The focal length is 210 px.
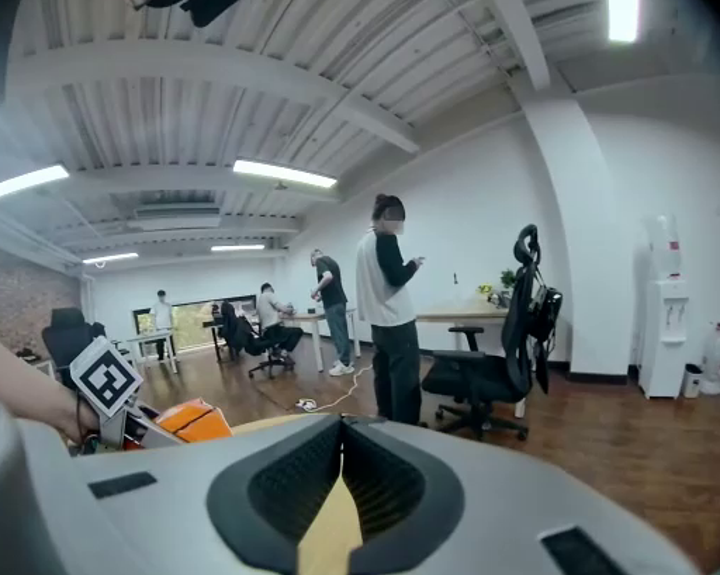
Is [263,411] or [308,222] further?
[308,222]

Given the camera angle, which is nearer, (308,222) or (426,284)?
(426,284)

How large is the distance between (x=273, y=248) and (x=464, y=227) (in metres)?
4.45

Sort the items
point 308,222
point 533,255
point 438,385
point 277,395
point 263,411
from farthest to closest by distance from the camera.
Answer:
1. point 308,222
2. point 277,395
3. point 263,411
4. point 438,385
5. point 533,255

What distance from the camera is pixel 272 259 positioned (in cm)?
510.0

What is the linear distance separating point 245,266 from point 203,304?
4.461 feet

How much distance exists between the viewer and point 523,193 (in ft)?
5.55

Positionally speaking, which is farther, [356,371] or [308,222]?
[308,222]

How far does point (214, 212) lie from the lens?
2.89 m

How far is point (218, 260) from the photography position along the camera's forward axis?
4392 millimetres

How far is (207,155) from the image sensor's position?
2.00m

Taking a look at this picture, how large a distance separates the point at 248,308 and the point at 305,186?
3.24 meters

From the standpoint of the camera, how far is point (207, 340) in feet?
13.90

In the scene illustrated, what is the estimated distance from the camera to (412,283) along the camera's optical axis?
8.981ft

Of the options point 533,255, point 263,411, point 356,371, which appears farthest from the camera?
point 356,371

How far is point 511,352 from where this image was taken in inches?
33.95

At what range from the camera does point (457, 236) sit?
7.353 ft

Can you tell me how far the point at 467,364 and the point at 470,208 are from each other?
1822mm

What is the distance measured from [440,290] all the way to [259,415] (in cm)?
233.1

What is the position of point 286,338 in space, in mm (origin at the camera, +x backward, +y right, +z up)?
(-2630, -971, -660)

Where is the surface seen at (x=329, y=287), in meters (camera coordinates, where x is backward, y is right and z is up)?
(-2.491, -0.356, 0.003)

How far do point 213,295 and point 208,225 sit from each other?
1.88 meters

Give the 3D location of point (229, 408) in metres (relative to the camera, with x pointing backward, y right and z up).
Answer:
(-1.646, -1.262, -1.162)
